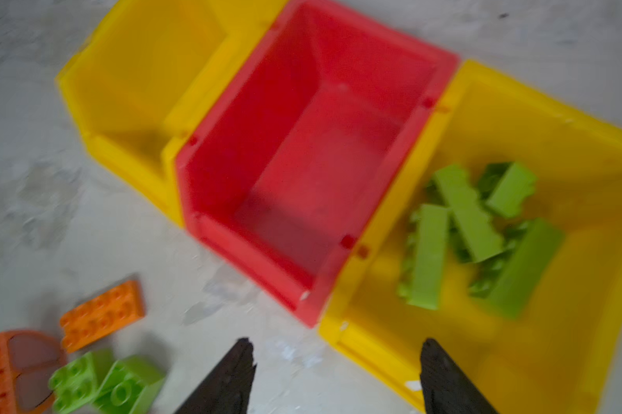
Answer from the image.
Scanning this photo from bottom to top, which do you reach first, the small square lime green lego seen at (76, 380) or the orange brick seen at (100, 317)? The small square lime green lego.
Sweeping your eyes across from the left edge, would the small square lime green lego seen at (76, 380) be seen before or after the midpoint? Before.
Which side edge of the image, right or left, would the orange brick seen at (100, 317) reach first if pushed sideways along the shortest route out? Left.
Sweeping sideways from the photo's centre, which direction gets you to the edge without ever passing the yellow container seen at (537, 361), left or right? Left.
